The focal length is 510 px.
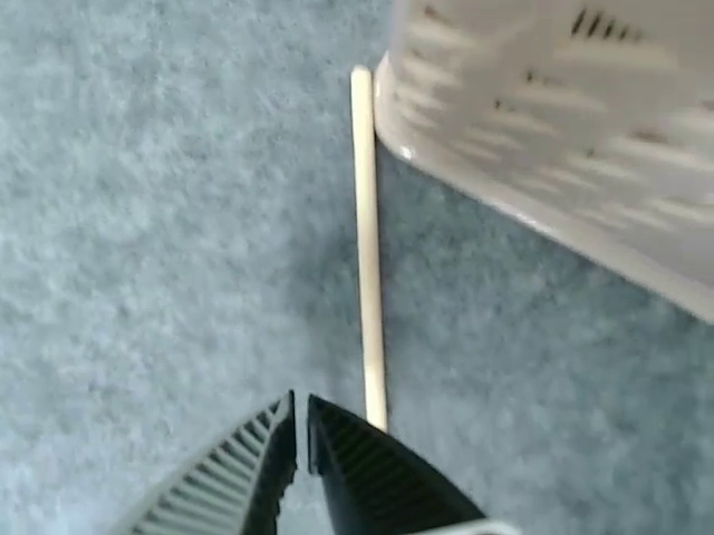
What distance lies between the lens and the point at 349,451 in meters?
0.09

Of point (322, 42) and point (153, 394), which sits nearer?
point (322, 42)

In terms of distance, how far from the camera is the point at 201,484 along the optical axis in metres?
0.08

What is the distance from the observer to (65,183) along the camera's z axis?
11.5cm

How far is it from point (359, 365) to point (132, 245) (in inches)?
2.51

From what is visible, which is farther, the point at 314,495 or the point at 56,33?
the point at 314,495

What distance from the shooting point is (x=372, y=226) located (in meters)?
0.11

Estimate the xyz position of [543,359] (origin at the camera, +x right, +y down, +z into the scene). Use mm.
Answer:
(50, 24, 131)

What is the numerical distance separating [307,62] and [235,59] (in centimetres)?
1.4

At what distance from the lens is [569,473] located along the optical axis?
5.83 inches

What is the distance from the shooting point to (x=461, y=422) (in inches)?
5.52

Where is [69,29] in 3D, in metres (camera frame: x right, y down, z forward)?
(-0.055, -0.047, 0.101)

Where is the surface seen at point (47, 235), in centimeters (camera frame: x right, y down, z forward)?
(-7.1, -0.7, 12.0)

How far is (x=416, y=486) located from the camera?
0.268ft

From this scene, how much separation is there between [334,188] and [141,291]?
0.179 feet

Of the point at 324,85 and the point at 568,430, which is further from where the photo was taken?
the point at 568,430

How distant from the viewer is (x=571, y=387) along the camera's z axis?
0.14 m

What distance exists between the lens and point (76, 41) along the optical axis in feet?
0.33

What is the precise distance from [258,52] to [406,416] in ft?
0.32

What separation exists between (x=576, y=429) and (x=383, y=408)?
55mm

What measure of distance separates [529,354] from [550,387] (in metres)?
0.01
